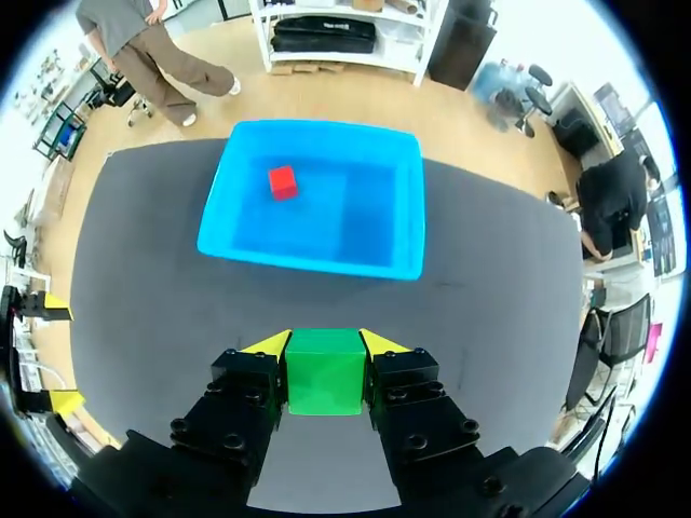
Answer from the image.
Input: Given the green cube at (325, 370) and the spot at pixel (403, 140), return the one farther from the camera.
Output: The spot at pixel (403, 140).
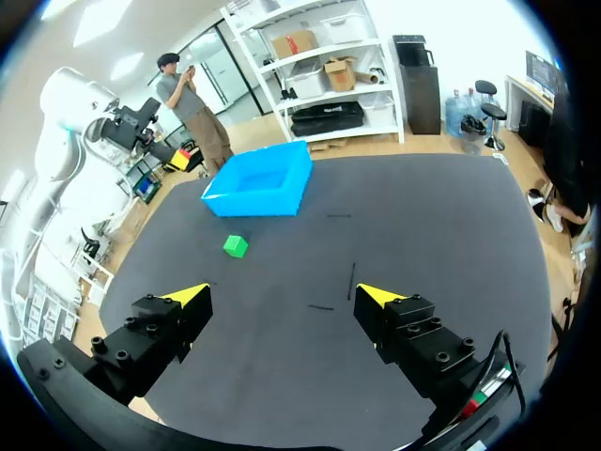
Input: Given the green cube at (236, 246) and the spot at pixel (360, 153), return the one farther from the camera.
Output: The spot at pixel (360, 153).
